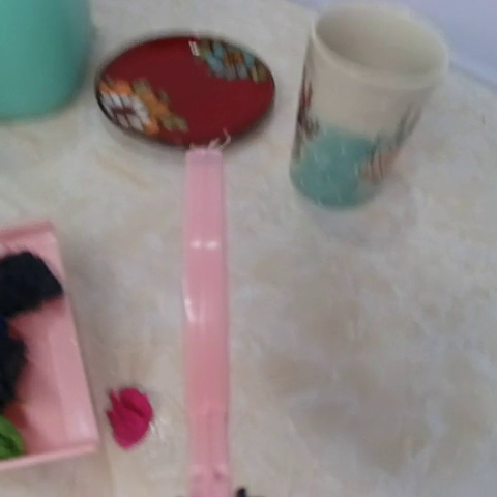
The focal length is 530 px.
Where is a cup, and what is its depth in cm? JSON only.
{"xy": [361, 104], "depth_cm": 30.7}
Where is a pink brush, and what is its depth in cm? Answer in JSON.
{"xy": [204, 291], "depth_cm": 10.9}
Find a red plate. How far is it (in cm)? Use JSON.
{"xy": [186, 87], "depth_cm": 47.3}
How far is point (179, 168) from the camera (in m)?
0.42
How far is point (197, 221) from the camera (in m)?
0.12
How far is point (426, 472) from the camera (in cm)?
29.4
